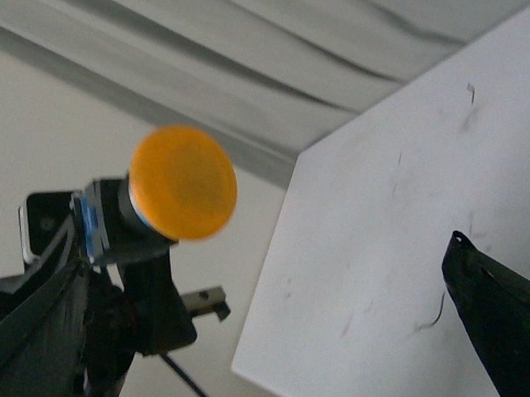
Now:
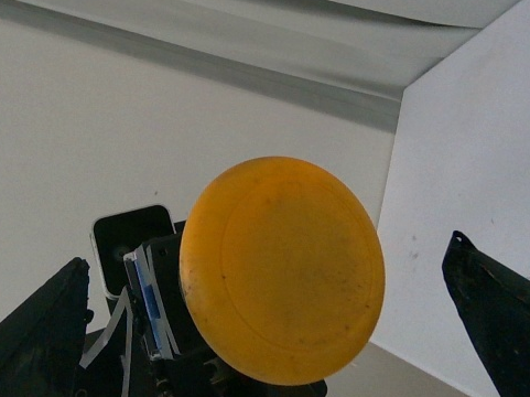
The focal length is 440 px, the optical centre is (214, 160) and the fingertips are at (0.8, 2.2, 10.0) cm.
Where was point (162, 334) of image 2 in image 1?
[96, 240]
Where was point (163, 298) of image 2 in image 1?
[104, 212]
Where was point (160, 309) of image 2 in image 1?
[99, 221]
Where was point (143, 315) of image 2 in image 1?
[81, 233]
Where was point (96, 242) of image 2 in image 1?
[27, 213]
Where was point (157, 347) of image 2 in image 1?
[87, 254]
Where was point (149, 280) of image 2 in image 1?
[93, 205]
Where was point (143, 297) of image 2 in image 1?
[84, 220]
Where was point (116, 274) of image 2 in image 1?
[40, 239]
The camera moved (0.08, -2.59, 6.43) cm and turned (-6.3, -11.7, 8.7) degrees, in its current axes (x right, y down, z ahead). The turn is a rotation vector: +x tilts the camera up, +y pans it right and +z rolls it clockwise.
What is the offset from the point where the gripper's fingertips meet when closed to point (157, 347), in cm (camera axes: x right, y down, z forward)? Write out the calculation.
Match in image 1: (87, 254)
Lens distortion: small
Without the rotation = (87, 254) rotated by (6.3, 11.7, -8.7) degrees = (192, 213)
Parallax in y = 213 − 347 = -134 px
Pixels from centre = 213 − 160 = 53 px
Depth = (focal length × move down − pixels from centre × move ahead) ÷ parallax = (440 × (-2.59) − 53 × 6.43) ÷ (-134) = (-1139.6 − 340.79) ÷ (-134) = -1480.39 ÷ (-134) = 11.0 cm
Right of the camera = (x − centre x) × depth ÷ focal length = (157 − 214) × 11.0 ÷ 440 = -1.4 cm
Down from the camera = (y − centre y) × depth ÷ focal length = (347 − 160) × 11.0 ÷ 440 = 4.7 cm
Offset = (right, down, depth) − fingertips = (-1.4, 4.7, 11.0) − (0.8, 2.2, 10.0) = (-2.2, 2.5, 1.0) cm
Between the fingers? no
